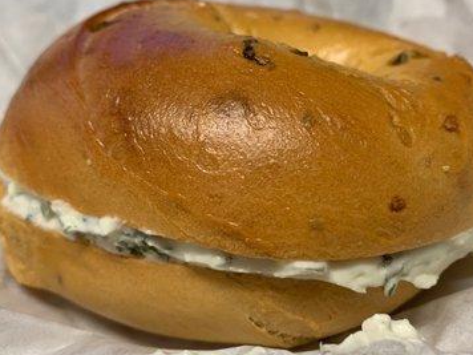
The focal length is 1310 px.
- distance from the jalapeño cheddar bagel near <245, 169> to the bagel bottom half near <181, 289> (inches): 1.2
